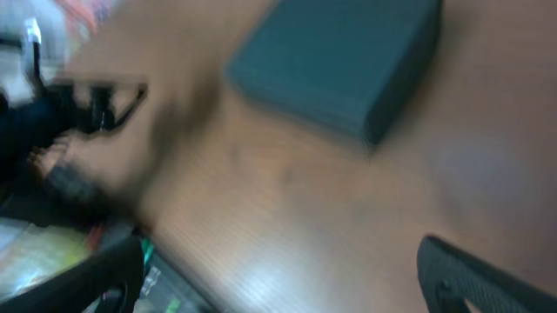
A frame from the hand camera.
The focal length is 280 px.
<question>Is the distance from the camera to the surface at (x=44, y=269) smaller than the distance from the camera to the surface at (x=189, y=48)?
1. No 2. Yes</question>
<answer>2. Yes</answer>
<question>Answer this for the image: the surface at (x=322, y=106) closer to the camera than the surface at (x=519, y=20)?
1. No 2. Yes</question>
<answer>2. Yes</answer>
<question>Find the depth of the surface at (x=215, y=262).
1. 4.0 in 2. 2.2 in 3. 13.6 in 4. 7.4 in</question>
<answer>3. 13.6 in</answer>
